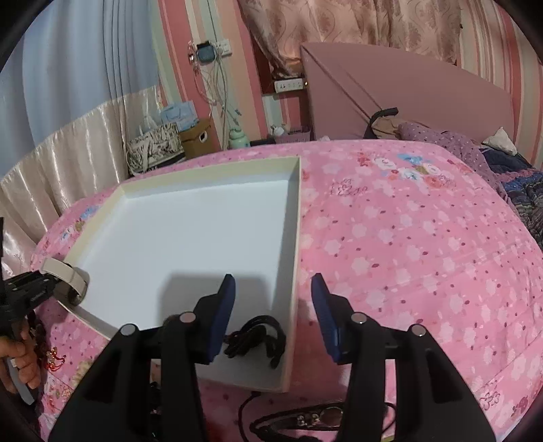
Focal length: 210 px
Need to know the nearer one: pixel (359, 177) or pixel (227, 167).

pixel (359, 177)

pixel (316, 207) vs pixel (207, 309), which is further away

pixel (316, 207)

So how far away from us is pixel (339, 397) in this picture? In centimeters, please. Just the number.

9.1

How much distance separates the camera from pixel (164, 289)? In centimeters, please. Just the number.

17.4

